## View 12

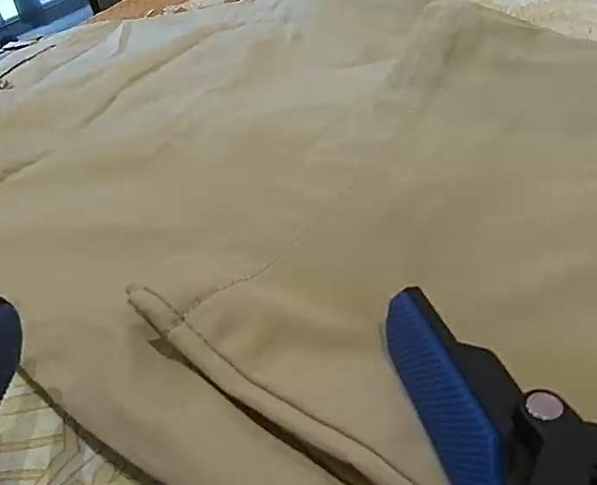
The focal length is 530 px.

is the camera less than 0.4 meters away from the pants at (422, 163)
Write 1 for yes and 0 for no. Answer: 1
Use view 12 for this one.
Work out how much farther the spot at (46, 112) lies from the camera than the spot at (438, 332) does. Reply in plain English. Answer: The distance from the camera to the spot at (46, 112) exceeds that to the spot at (438, 332) by 0.157 meters.
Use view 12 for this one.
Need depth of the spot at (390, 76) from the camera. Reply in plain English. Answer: Along the camera's viewing axis, the spot at (390, 76) is 0.217 meters out.
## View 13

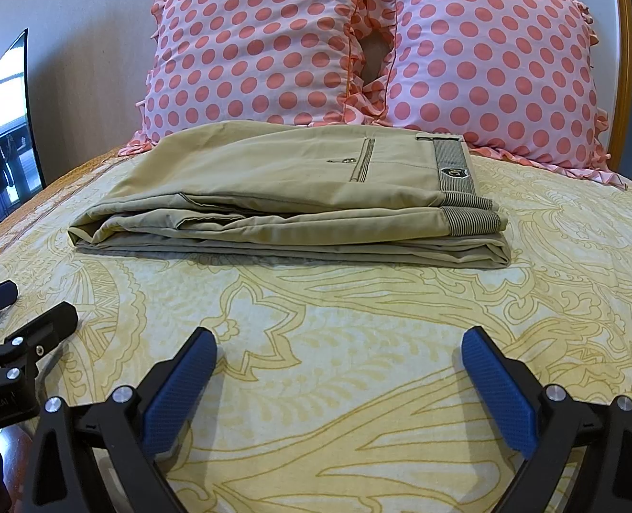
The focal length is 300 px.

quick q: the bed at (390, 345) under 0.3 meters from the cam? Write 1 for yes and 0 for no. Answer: 1
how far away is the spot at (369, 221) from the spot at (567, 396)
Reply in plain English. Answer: The estimated distance from the spot at (369, 221) to the spot at (567, 396) is 0.118 meters.
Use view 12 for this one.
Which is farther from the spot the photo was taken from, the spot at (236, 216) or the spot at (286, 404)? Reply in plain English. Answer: Comparing the spot at (236, 216) with the spot at (286, 404), the object at greater depth is the spot at (236, 216).
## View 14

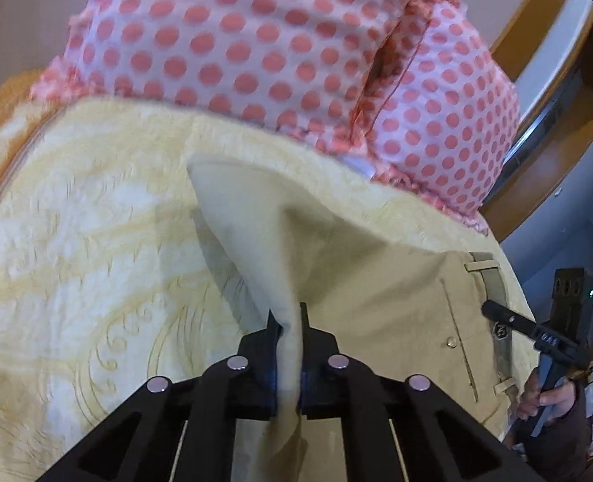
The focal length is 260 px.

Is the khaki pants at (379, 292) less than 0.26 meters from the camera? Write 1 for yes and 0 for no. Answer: 1
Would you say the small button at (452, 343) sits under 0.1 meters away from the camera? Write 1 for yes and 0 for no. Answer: 0
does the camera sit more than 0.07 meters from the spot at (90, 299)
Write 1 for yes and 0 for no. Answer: 1
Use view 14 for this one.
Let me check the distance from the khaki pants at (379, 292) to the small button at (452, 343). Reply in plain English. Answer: The actual distance between the khaki pants at (379, 292) and the small button at (452, 343) is close to 0.103 meters.
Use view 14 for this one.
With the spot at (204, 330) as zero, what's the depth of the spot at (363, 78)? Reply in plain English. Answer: Along the viewing axis, the spot at (363, 78) lies beyond the spot at (204, 330) by 0.204 meters.
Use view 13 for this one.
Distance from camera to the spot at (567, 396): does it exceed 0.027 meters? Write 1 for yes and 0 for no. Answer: 1
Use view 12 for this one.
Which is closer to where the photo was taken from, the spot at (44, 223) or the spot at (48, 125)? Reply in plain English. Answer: Between the spot at (44, 223) and the spot at (48, 125), the one closer to the camera is the spot at (44, 223).
